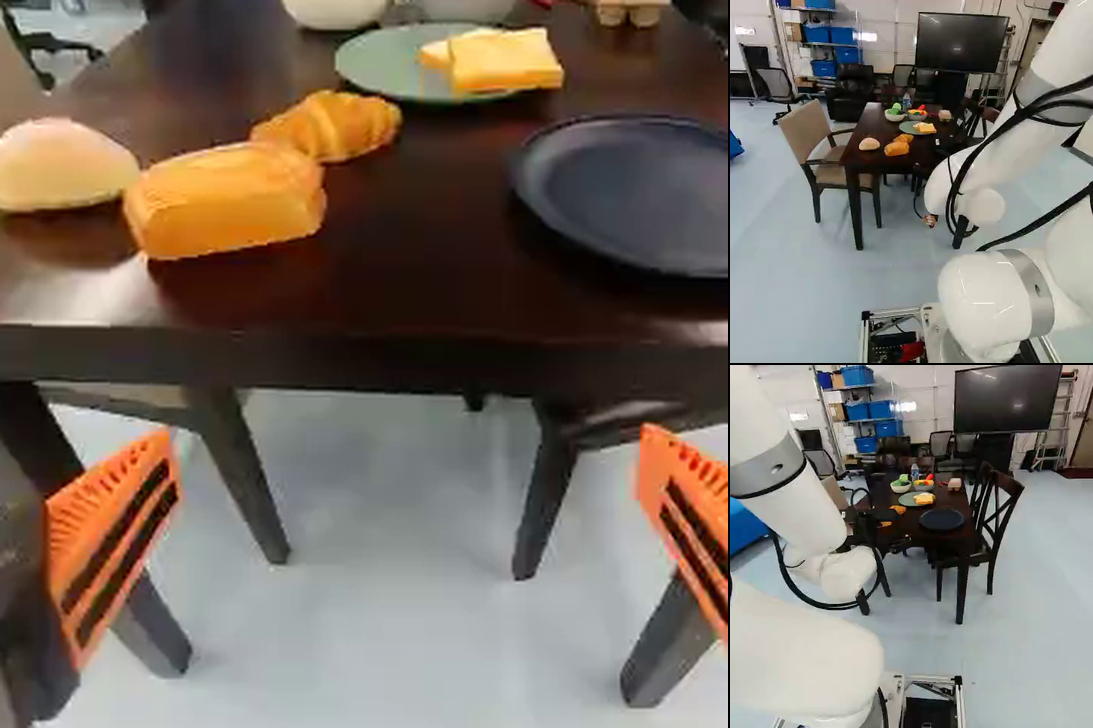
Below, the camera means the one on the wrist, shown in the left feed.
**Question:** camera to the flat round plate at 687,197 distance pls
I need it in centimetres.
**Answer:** 45.8

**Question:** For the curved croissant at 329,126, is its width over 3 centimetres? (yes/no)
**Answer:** yes

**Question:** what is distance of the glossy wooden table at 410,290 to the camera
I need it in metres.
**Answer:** 0.376

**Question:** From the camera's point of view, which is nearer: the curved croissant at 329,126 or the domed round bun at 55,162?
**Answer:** domed round bun

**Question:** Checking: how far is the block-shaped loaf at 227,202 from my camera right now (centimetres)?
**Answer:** 37.8

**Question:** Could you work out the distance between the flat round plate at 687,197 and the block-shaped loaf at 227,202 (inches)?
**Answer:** 13.6

